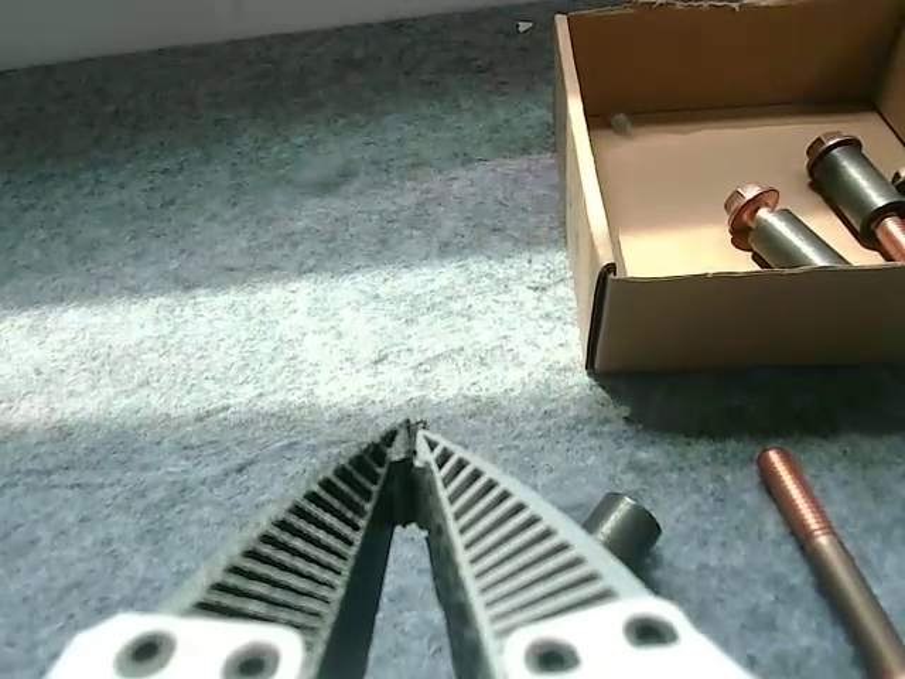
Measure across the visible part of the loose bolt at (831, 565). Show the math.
Actual span ~ 1.0 cm
Edges: (816, 574), (852, 554)
Span in the image = sqrt((852 - 816)**2 + (574 - 554)**2) = 41 px
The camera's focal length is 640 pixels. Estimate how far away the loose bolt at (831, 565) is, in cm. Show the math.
Depth = focal length * actual span / span in the image = 640 * 1.0 / 41 = 15.6 cm
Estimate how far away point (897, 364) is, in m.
0.209
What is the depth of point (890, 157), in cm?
27.0
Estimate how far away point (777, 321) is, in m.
0.193
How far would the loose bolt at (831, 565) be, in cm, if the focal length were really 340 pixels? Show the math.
Depth = focal length * actual span / span in the image = 340 * 1.0 / 41 = 8.3 cm
